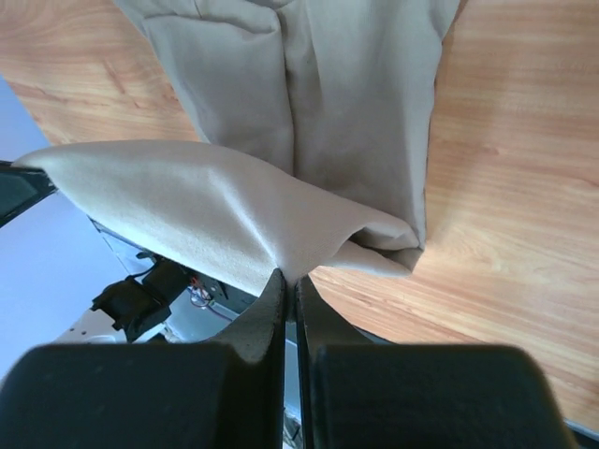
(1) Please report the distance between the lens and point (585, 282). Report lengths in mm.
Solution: 226 mm
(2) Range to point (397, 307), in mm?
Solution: 361 mm
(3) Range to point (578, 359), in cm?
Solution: 27.1 cm
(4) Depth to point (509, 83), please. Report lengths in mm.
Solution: 180 mm
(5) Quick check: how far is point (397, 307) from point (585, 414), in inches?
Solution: 6.9 in
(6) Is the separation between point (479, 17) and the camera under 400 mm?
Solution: Yes
